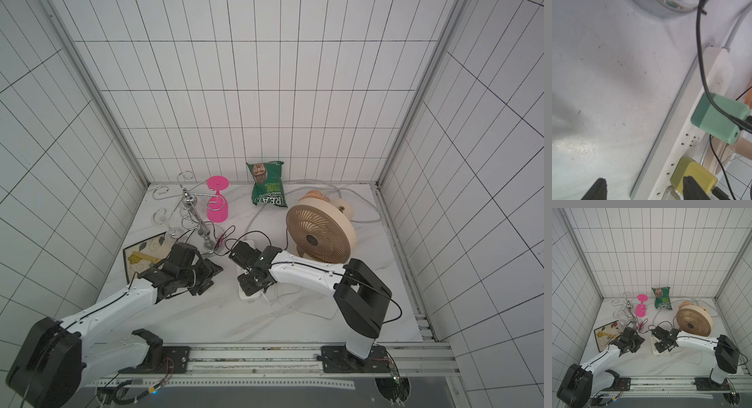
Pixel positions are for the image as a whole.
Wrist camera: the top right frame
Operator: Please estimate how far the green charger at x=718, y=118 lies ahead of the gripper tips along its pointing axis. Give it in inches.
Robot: 2.9 inches.
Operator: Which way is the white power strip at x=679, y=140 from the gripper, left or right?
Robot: Right.
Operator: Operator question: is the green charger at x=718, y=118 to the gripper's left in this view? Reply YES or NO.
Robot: NO.
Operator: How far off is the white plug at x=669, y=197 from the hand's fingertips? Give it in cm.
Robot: 14.9 centimeters.
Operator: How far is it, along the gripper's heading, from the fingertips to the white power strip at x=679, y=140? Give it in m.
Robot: 0.072 meters.
